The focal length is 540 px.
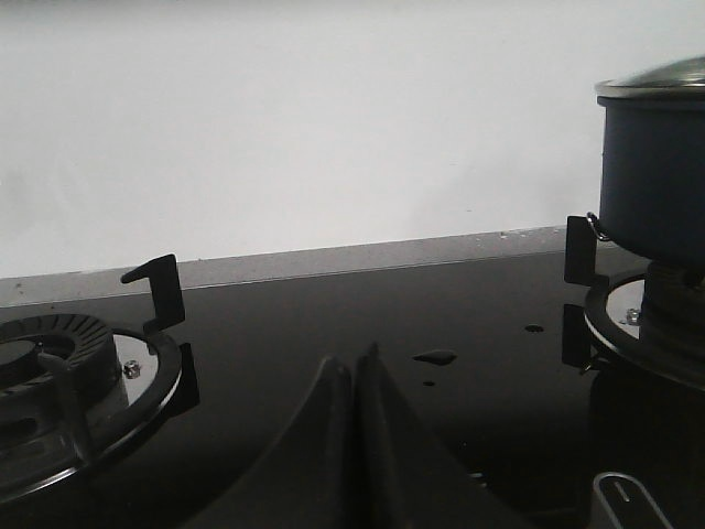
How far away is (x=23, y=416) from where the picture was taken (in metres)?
0.266

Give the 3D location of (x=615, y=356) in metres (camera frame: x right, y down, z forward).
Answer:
(0.154, 0.067, 0.322)

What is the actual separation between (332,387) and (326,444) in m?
0.018

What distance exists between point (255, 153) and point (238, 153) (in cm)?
1.6

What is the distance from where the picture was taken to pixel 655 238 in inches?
11.16

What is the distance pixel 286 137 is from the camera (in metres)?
0.528

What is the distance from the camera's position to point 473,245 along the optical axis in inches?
21.46

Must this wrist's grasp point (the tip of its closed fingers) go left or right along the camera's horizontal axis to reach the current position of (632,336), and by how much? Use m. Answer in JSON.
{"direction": "right", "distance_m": 0.166}

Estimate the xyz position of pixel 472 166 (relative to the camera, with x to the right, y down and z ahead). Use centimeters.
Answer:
(12.1, -7.7, 55.6)

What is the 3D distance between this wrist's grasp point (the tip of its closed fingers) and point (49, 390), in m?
0.218

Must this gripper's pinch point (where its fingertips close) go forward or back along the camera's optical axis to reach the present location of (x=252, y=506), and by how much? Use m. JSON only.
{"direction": "back", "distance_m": 0.053}

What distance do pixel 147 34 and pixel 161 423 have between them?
0.351 metres

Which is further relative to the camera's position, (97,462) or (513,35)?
(513,35)

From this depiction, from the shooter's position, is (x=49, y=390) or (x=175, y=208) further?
(x=175, y=208)

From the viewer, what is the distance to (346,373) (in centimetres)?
10.4

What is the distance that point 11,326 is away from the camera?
1.115 feet

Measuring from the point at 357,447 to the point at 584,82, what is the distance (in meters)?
0.535

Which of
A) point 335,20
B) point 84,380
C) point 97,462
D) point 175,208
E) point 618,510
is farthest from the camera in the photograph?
point 175,208

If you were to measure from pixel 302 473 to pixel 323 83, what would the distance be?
48.2 cm

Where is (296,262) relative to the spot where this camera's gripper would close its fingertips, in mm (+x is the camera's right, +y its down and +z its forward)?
(-55, -13, 416)

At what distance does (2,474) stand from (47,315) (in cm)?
12.2

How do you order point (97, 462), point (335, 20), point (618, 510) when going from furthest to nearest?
point (335, 20)
point (97, 462)
point (618, 510)

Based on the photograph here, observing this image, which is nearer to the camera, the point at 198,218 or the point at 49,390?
the point at 49,390

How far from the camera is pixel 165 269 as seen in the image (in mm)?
362

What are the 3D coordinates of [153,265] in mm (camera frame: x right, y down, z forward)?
(-130, 15, 354)

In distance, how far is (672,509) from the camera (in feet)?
0.702

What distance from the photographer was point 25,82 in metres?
0.489
